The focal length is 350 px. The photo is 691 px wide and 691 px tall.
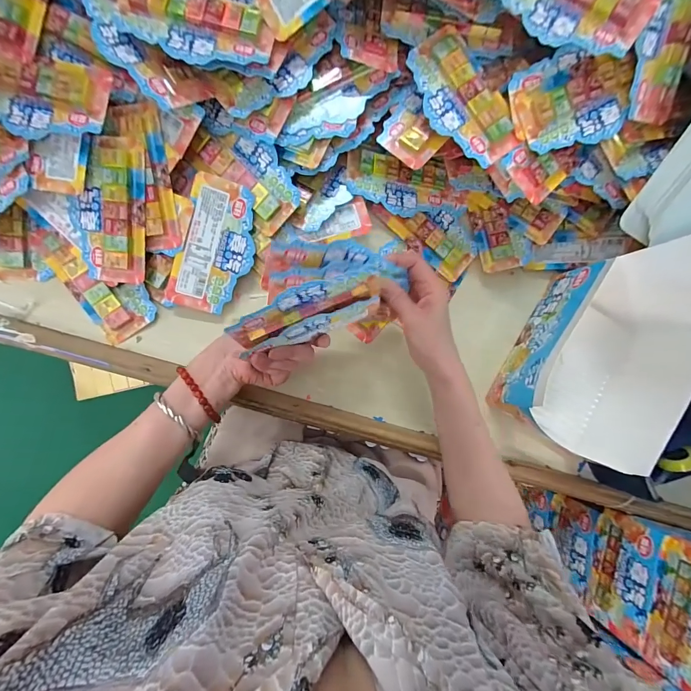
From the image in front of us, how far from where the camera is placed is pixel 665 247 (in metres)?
0.382

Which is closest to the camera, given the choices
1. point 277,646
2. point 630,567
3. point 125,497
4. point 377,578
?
point 277,646

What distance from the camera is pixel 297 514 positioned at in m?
0.273

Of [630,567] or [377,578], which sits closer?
[377,578]

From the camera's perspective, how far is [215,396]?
364mm

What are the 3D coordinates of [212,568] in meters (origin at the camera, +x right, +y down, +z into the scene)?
(-0.078, 0.131, 0.208)

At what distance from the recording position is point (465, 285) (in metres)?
0.497

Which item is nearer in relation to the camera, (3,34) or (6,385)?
(3,34)

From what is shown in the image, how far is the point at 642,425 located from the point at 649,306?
0.149m

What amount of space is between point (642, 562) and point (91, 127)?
0.816m

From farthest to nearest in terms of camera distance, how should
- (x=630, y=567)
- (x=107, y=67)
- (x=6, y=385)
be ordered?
(x=6, y=385), (x=630, y=567), (x=107, y=67)

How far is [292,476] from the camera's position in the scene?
1.310 feet

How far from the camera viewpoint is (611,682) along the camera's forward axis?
218 millimetres

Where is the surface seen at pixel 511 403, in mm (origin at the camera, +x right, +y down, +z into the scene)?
(202, 71, 431)

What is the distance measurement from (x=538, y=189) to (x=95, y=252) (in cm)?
48.4

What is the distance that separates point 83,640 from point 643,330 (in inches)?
24.37

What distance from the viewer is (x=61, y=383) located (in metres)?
0.921

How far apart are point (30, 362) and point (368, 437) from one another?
37.59 inches

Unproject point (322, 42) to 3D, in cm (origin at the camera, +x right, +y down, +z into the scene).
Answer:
(-2.4, -31.7, 37.0)

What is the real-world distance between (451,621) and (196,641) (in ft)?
0.460

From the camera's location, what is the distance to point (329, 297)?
32.6cm

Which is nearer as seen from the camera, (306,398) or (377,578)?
(377,578)

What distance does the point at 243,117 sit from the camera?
372mm
